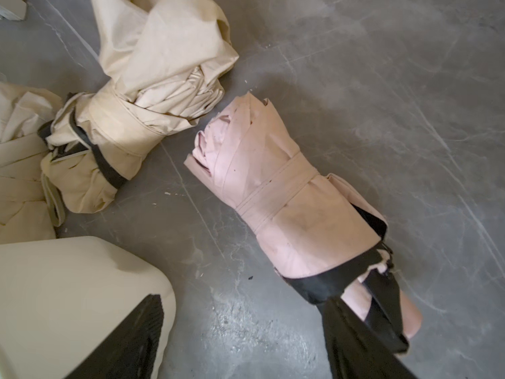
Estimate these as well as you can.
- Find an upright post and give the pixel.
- No upright post in view, so I can't say.
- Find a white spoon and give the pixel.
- This photo doesn't show any white spoon.
- Point to the pink umbrella, then give the depth in meters.
- [289, 213], 0.145 m
